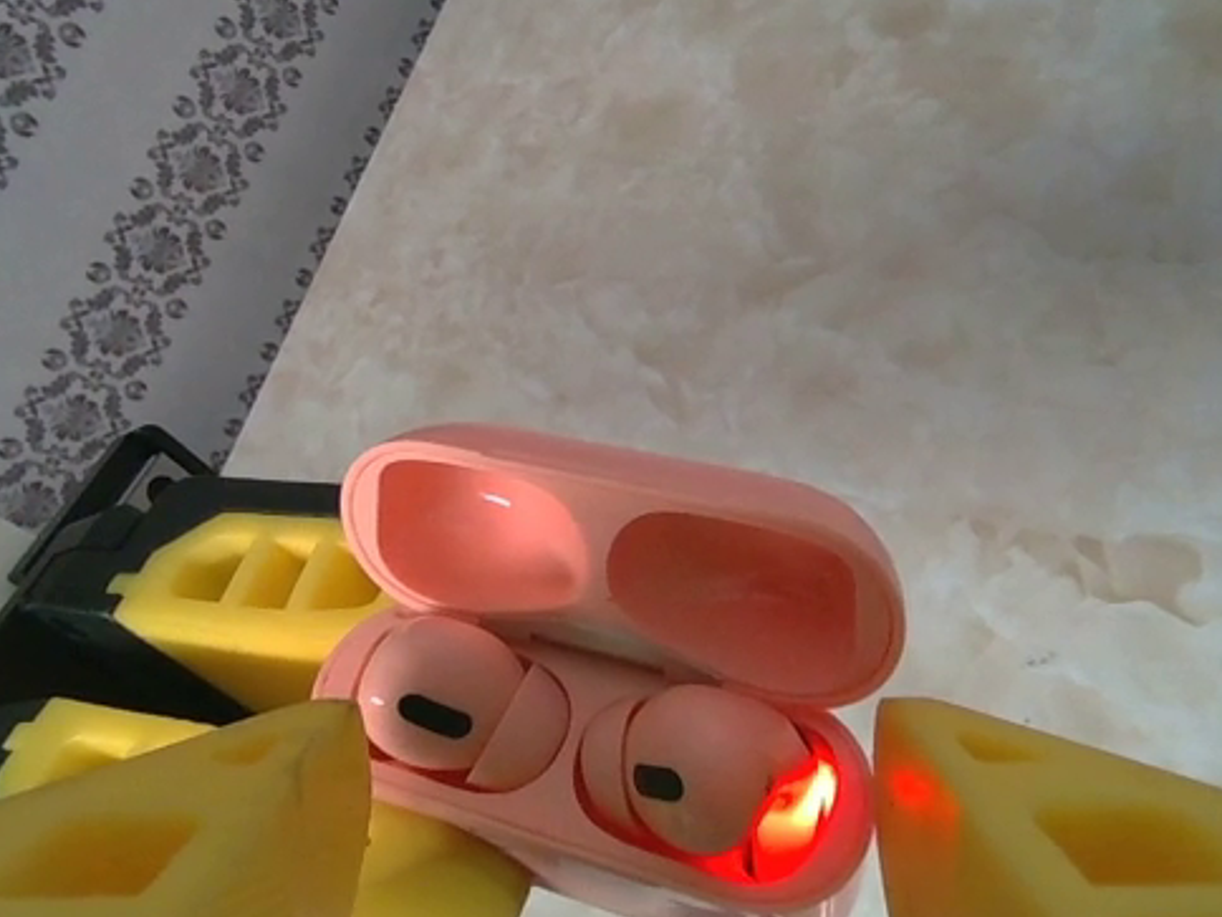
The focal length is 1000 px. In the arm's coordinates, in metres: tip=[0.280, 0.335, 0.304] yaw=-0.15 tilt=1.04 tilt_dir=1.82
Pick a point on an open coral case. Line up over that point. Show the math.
Open coral case: at (637, 569)
Going straight down, the gripper lands at: (635, 750)
Gap right in the image ≈ 0.001 m
Gap up in the image ≈ 0.017 m
Image right, in the arm's axes = (cos(yaw), sin(yaw)) = (cos(-0.15), sin(-0.15)) = (0.989, -0.149)
Image up, in the arm's axes = (-sin(yaw), cos(yaw)) = (0.149, 0.989)
Move = gap right × image right + gap up × image up = 0.001 × (0.989, -0.149) + 0.017 × (0.149, 0.989) = (0.004, 0.017) m
Goal = tip + move = (0.280, 0.335) + (0.004, 0.017) = (0.284, 0.352) m
Distance to move = √(0.004² + 0.017²) = 0.017 m
Lined up before the move (within 0.02 m)? 0.017 < 0.02, so yes
